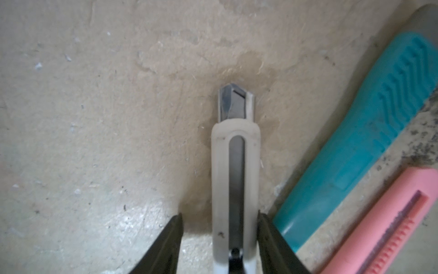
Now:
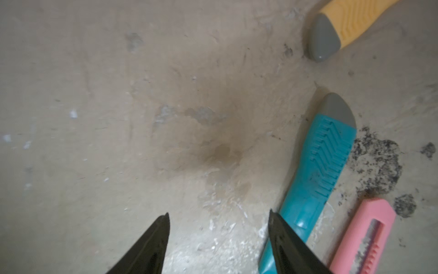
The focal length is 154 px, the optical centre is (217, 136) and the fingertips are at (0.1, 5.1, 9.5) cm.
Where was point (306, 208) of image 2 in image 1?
[352, 163]
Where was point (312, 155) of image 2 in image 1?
[382, 90]
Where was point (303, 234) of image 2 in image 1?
[337, 196]
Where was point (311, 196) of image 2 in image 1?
[364, 147]
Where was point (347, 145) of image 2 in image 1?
[431, 86]
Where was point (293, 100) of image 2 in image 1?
[367, 9]
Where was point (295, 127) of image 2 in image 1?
[358, 53]
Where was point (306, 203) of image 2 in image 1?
[355, 156]
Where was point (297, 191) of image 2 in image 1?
[347, 139]
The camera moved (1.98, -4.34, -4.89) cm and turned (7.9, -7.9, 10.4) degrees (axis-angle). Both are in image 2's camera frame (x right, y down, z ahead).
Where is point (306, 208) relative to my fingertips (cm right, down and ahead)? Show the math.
Same point in image 1: (352, 163)
Lens distortion: small
Corrected for the turn = (352, 163) rotated by (-7.9, 7.9, -10.4) degrees = (405, 159)
Shift in x = 405 - 306 = 99 px
Pixels from centre = 405 - 217 = 188 px
Depth = (focal length × move right - pixels from centre × move ahead) / shift = (154 × 1.98 - 188 × (-4.89)) / 99 = (304.92 - (-919.32)) / 99 = 1224.24 / 99 = 12.4 cm
Right of the camera ≈ 7.2 cm
Down from the camera ≈ 5.4 cm
From the fingertips = (right, down, depth) - fingertips = (7.2, 5.4, 12.4) - (0.1, 5.1, 9.5) = (7.1, 0.3, 2.9) cm
Between the fingers? no
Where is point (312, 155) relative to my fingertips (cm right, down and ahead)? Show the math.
Same point in image 1: (382, 90)
Lens distortion: small
Corrected for the turn = (382, 90) rotated by (-7.9, 7.9, -10.4) degrees = (414, 72)
Shift in x = 414 - 312 = 102 px
Pixels from centre = 414 - 217 = 197 px
Depth = (focal length × move right - pixels from centre × move ahead) / shift = (154 × 1.98 - 197 × (-4.89)) / 102 = (304.92 - (-963.33)) / 102 = 1268.25 / 102 = 12.4 cm
Right of the camera = (x - centre x) × depth / focal length = (312 - 217) × 12.4 / 154 = 7.6 cm
Down from the camera = (y - centre y) × depth / focal length = (155 - 136) × 12.4 / 154 = 1.5 cm
From the fingertips = (right, down, depth) - fingertips = (7.6, 1.5, 12.4) - (0.1, 5.1, 9.5) = (7.5, -3.6, 2.9) cm
Between the fingers? no
